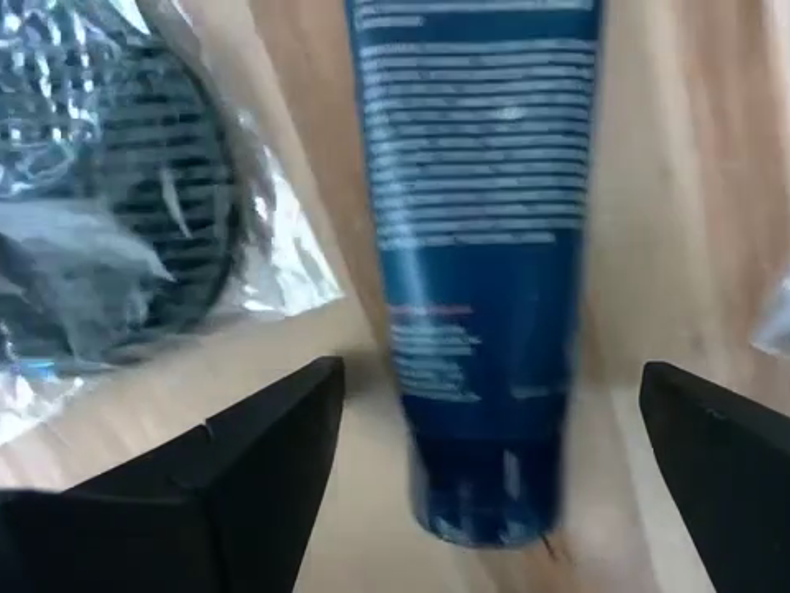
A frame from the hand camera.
how far is the blue tube at (x=473, y=66) away from the gripper tips
Answer in inches. 2.4 in
